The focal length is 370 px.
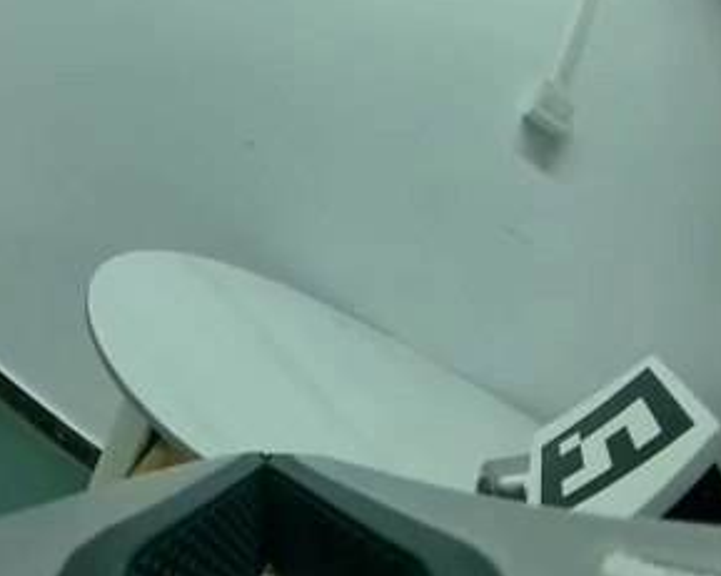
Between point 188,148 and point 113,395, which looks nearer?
point 188,148

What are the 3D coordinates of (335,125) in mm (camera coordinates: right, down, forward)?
(-40, -323, 715)

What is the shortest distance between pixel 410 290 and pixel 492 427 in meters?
0.309

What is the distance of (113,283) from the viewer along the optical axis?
1.030 feet

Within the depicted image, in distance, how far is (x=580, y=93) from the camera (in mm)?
742

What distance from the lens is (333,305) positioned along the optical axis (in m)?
0.774

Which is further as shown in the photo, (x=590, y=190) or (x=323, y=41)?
(x=590, y=190)

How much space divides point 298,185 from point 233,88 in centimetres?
25.0

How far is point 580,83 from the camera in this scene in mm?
738

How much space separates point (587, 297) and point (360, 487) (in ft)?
2.905

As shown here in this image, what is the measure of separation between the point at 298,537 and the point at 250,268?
0.696 meters

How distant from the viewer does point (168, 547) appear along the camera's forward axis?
0.194 ft

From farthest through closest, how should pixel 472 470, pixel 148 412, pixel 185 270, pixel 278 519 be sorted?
pixel 185 270, pixel 472 470, pixel 148 412, pixel 278 519

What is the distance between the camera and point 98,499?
0.065 meters

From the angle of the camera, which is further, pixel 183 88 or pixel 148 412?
pixel 183 88

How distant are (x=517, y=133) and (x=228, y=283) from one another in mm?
644

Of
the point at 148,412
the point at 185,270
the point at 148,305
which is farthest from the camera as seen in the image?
the point at 185,270

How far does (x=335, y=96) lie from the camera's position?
0.704 m

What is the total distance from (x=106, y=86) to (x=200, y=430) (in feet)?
2.768

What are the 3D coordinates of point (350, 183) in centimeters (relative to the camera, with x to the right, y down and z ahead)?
(-1.5, -20.8, 73.6)

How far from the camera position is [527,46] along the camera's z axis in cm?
71.6

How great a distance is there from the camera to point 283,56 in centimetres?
68.0

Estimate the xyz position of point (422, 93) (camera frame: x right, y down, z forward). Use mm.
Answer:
(138, -385, 718)
